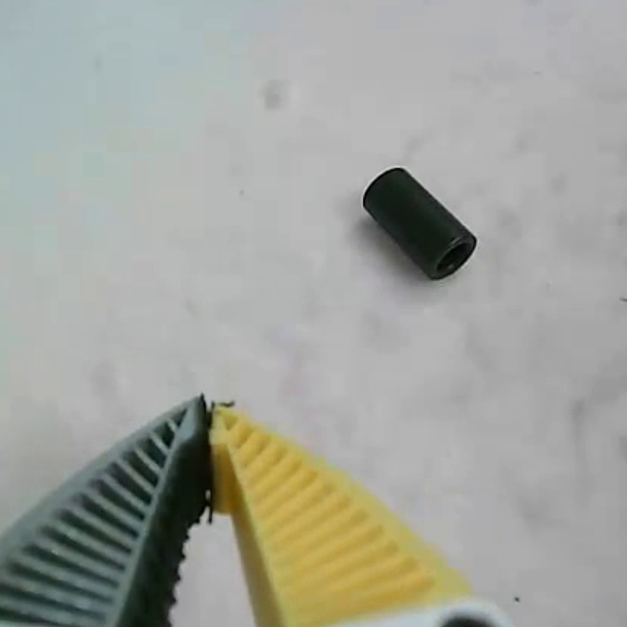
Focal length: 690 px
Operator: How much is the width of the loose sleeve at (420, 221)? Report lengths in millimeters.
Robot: approx. 17 millimeters
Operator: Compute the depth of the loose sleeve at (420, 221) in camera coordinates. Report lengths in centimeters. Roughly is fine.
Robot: approx. 20 centimeters
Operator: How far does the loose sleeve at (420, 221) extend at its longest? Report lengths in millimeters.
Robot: approx. 37 millimeters
